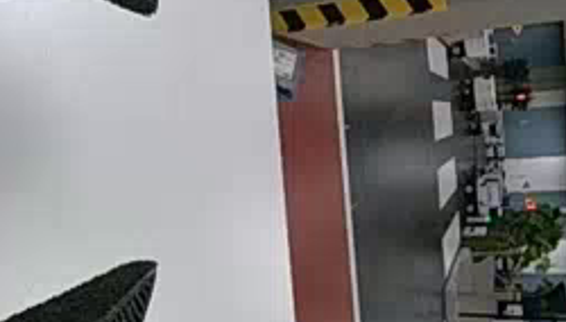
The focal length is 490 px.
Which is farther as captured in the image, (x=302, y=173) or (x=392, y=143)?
(x=392, y=143)

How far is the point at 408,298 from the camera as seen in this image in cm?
461.9

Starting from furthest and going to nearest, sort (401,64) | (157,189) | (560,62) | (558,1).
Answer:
(560,62), (401,64), (558,1), (157,189)

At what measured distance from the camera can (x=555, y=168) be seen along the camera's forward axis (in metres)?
9.658

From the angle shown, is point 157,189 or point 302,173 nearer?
point 157,189

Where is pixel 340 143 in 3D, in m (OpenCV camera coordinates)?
(0.384, -0.113, 3.190)

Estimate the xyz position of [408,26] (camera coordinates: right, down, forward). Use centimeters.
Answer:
(60.9, -65.3, 229.0)

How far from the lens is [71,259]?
0.922ft

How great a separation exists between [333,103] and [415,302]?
266.5cm

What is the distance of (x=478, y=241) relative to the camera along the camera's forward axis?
827.2 centimetres

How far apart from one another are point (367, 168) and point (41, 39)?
3.527m

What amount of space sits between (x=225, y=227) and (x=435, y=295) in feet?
19.637

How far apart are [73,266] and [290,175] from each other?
2268 millimetres

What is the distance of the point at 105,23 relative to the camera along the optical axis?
0.302 meters

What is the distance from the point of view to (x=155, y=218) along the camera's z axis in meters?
0.337

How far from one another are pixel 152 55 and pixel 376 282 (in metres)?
3.642

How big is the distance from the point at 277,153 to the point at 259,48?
0.101 meters

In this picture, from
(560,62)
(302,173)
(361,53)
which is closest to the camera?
(302,173)

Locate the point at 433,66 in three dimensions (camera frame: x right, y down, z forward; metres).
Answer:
(2.150, -1.343, 6.736)

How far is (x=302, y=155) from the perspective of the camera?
266.8 cm

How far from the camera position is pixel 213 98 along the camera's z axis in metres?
0.395

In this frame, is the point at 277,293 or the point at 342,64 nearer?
the point at 277,293

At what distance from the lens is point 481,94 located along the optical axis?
9768 mm
